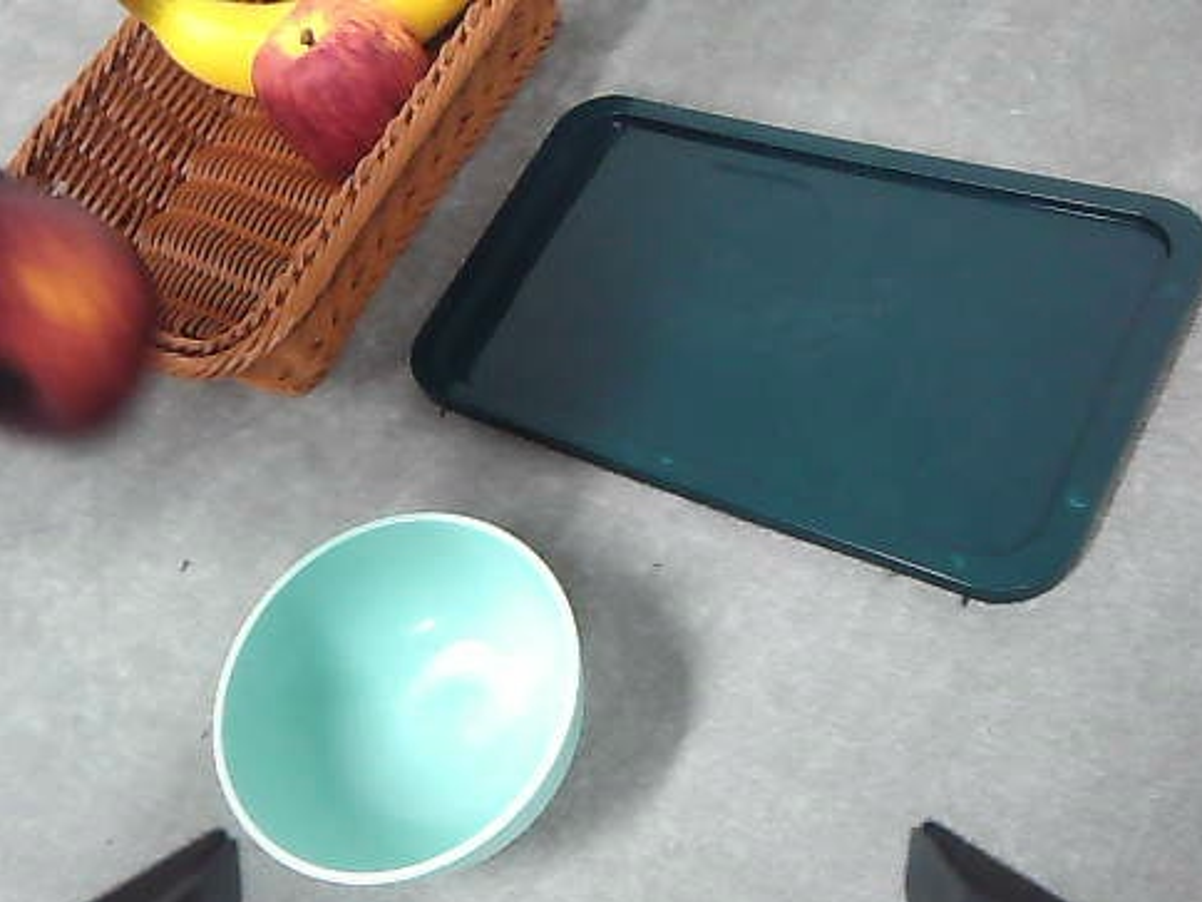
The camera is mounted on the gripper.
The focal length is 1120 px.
**Quick question, how long is the dark green tray at (887,354)? Answer in a sentence.**
The true length of the dark green tray at (887,354), not its pixel size, is 26.8 centimeters.

**Distance of the dark green tray at (887,354) from the lens? Answer in a sentence.**
The distance between the lens and the dark green tray at (887,354) is 40.1 centimeters.

